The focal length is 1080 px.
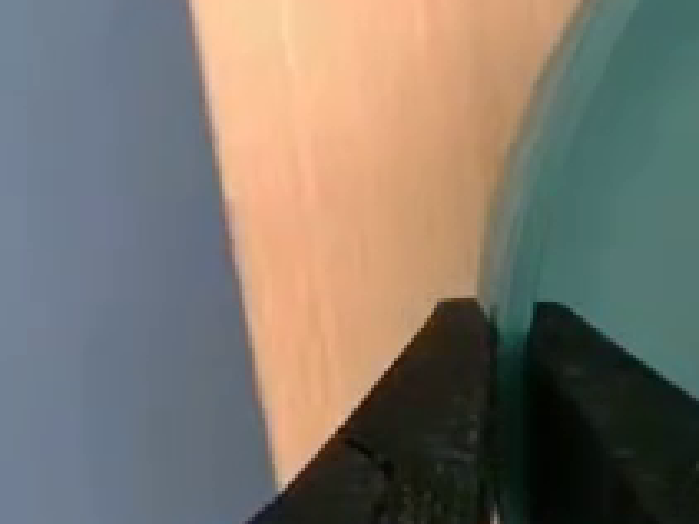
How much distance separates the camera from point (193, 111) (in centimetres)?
21.3

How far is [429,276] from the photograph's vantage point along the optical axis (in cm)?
17.2

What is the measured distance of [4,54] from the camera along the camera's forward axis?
21.0cm

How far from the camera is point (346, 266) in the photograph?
17.1cm

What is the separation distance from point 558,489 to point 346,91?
0.310 ft

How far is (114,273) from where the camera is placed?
0.216m

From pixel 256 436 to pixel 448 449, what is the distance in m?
0.152

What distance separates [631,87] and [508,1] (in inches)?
1.91

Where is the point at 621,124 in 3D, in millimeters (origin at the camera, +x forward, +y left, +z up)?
(124, -32, 16)

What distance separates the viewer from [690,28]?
12.3cm

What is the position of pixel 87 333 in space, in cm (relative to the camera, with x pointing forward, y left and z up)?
(21.8, 5.1, -1.4)

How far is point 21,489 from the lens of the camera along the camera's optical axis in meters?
0.221

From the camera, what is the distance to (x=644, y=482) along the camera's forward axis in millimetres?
69

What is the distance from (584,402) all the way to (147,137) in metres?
0.148

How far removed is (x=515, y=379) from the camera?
0.093 meters

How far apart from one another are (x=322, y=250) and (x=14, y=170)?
0.250ft

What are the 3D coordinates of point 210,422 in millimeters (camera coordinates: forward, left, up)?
(221, 28, -32)
